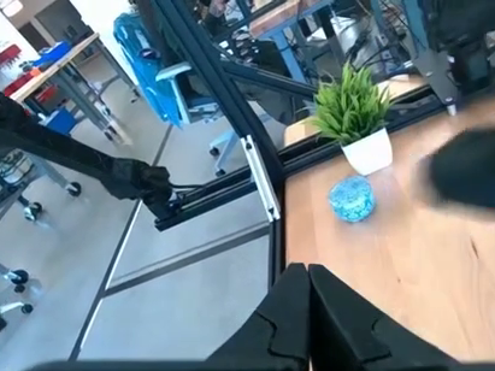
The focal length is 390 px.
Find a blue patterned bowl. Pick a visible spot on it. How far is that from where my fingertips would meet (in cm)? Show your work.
Where the fingertips would meet: at (310, 280), depth ≈ 10.9 cm
Blue patterned bowl: at (351, 196), depth ≈ 53.3 cm
Ahead = object depth − fingertip depth = 53.3 − 10.9 = 42.4 cm
Right of the fingertips ≈ 9.6 cm
Down from the fingertips ≈ -4.1 cm
Total distance = √(ahead² + right² + down²) = √(42.4² + 9.6² + (-4.1)²) = 43.7 cm
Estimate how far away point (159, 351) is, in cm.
181.8
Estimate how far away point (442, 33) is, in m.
0.57
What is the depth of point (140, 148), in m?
4.08
